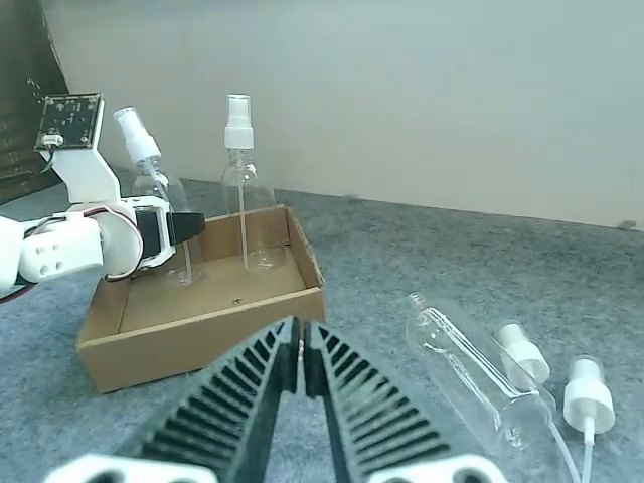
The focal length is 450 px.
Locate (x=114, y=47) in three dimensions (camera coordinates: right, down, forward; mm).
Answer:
(-280, -248, 581)

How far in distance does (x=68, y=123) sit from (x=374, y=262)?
9.68 inches

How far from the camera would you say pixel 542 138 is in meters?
0.397

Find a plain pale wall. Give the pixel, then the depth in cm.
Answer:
(403, 91), 43.4 cm

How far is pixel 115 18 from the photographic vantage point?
0.559 meters

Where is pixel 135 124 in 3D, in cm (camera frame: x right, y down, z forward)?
(-14.2, -8.5, 32.7)

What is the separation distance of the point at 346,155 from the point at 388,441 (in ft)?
1.403

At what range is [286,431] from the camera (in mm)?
252

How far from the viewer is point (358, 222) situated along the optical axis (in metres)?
0.460

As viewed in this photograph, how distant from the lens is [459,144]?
43.3 cm

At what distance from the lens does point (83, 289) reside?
400 millimetres

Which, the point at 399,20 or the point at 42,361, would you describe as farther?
the point at 399,20

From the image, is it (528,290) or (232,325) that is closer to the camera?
(232,325)

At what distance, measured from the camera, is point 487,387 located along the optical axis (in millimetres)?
263

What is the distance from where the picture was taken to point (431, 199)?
1.548 feet

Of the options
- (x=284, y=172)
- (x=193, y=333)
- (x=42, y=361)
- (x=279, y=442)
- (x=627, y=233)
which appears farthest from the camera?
(x=284, y=172)

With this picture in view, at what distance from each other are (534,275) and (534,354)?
0.364 ft

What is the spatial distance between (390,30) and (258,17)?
14.7 centimetres
